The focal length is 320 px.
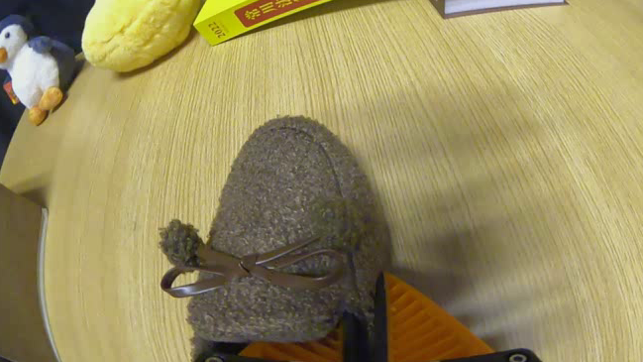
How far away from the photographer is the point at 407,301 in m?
0.123

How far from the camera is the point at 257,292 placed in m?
0.116

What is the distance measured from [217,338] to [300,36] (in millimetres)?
290

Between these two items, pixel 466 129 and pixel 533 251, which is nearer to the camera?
pixel 533 251

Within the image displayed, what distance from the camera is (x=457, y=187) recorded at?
180 mm

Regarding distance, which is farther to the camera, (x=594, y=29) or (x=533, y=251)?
(x=594, y=29)

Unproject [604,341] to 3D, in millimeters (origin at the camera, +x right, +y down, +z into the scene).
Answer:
(152, 115, 108)

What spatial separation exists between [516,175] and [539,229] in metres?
0.041

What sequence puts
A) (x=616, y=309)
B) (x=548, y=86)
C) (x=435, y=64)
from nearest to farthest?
(x=616, y=309) < (x=548, y=86) < (x=435, y=64)

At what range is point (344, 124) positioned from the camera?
0.735 feet

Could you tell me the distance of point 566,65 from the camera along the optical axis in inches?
7.37

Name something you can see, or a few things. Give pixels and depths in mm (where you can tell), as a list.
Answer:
- brown fuzzy shoe (292, 223): 135 mm
- yellow plush bun (141, 20): 278 mm
- small penguin toy (32, 64)
- wooden table (567, 173): 159 mm

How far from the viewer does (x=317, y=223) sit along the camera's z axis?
0.441 ft

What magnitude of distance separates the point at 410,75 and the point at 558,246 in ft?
0.565

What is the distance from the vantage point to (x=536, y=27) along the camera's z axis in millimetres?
212

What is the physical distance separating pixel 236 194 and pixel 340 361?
9.8 centimetres

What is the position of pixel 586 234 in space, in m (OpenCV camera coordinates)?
(0.150, 0.042, 0.141)

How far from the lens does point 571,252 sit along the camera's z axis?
0.141 meters
